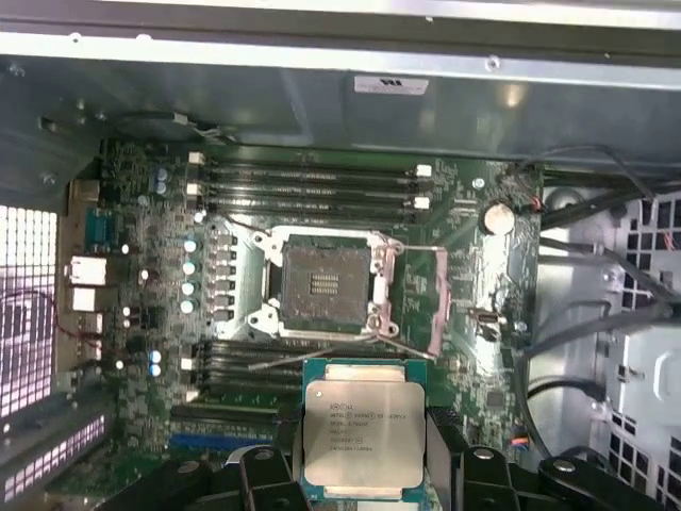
lens-to-point [334, 379] distance ... 15.0 cm
sensor-to-cpu at pixel [364, 429] distance ... 14.6 cm
spatial distance the open black socket at pixel [322, 284] to point [404, 135] ... 11.0 cm
